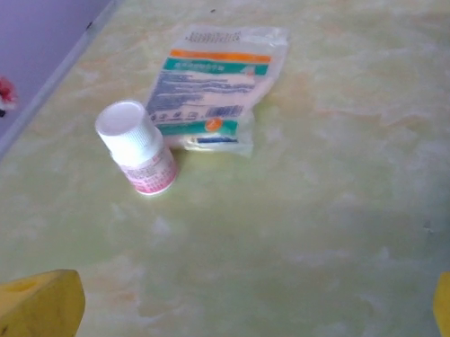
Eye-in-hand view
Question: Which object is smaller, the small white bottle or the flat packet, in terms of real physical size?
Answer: the small white bottle

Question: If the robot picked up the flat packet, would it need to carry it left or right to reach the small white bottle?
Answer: left

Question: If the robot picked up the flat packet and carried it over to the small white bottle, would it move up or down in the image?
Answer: down

